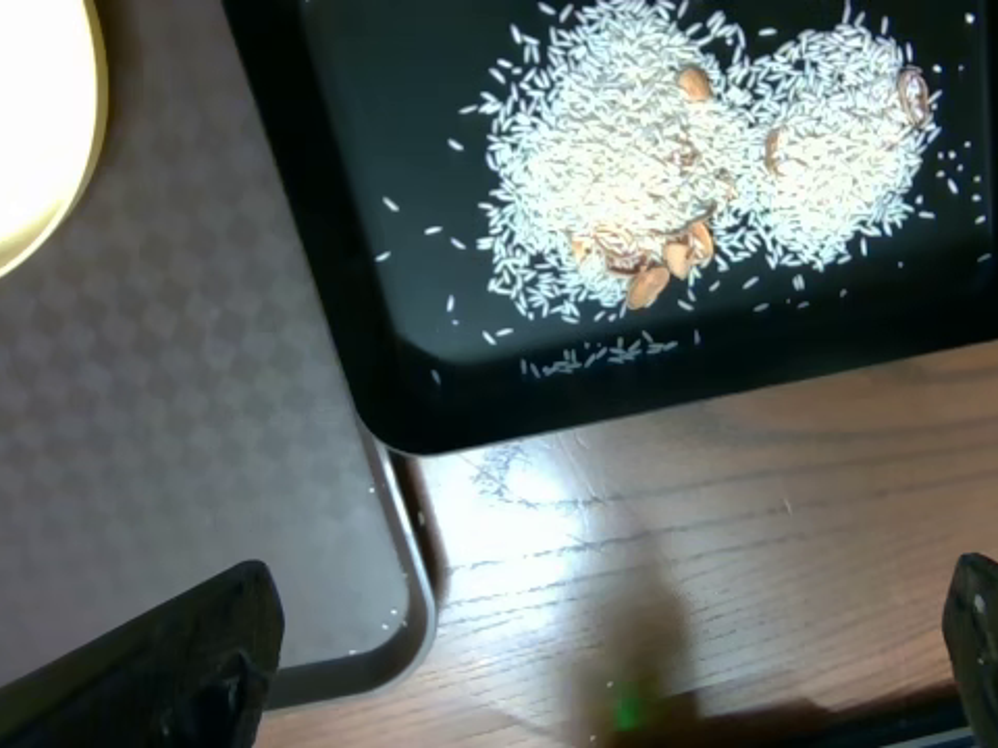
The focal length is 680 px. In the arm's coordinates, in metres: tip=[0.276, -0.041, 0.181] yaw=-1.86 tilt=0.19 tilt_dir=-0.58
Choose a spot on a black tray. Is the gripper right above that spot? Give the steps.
Black tray: at (362, 65)
Going straight down, the gripper lands at: (576, 340)
Error right in the image ≈ -0.078 m
Error up in the image ≈ 0.105 m
Image right, in the arm's axes = (cos(yaw), sin(yaw)) = (cos(-1.86), sin(-1.86)) = (-0.285, -0.958)
Image up, in the arm's axes = (-sin(yaw), cos(yaw)) = (0.958, -0.285)
Move = error right * image right + error up * image up = -0.078 * (-0.285, -0.958) + 0.105 * (0.958, -0.285) = (0.123, 0.045) m
New position = tip + move = (0.276, -0.041) + (0.123, 0.045) = (0.399, 0.004) m
Length of the move = sqrt(0.123^2 + 0.045^2) = 0.131 m
Lined up (within 0.02 m)? 0.131 >= 0.02, so no
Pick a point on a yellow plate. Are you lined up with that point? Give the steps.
Yellow plate: at (19, 44)
Going straight down, the gripper lands at: (576, 340)
Error right in the image ≈ -0.196 m
Error up in the image ≈ 0.110 m
Image right, in the arm's axes = (cos(yaw), sin(yaw)) = (cos(-1.86), sin(-1.86)) = (-0.285, -0.958)
Image up, in the arm's axes = (-sin(yaw), cos(yaw)) = (0.958, -0.285)
Move = error right * image right + error up * image up = -0.196 * (-0.285, -0.958) + 0.110 * (0.958, -0.285) = (0.161, 0.156) m
New position = tip + move = (0.276, -0.041) + (0.161, 0.156) = (0.437, 0.115) m
Length of the move = sqrt(0.161^2 + 0.156^2) = 0.224 m
Lined up (within 0.02 m)? 0.224 >= 0.02, so no
